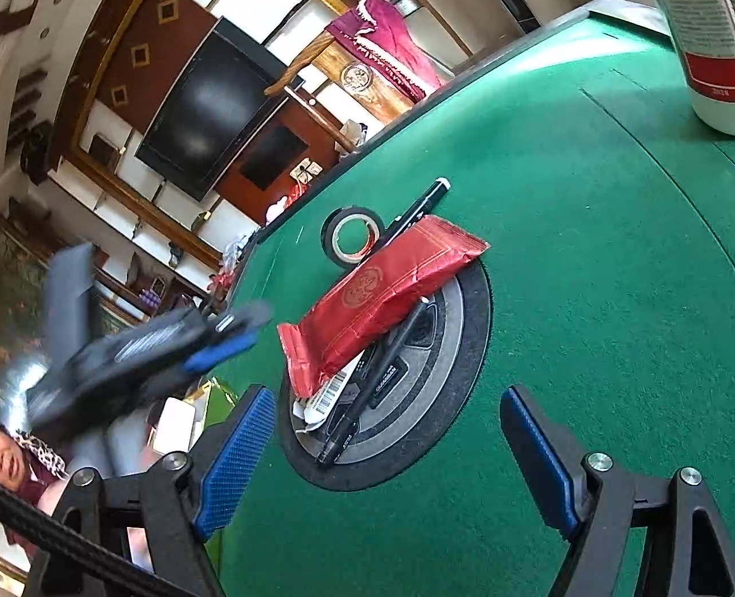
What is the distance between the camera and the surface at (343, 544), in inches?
7.3 inches
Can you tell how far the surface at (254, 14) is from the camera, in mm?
1452 millimetres
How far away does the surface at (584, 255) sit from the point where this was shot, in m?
0.175 metres
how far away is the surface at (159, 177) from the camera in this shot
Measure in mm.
2243 millimetres
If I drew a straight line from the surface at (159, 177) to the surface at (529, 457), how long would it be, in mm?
2884 millimetres
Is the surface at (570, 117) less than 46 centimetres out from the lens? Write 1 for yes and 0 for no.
1
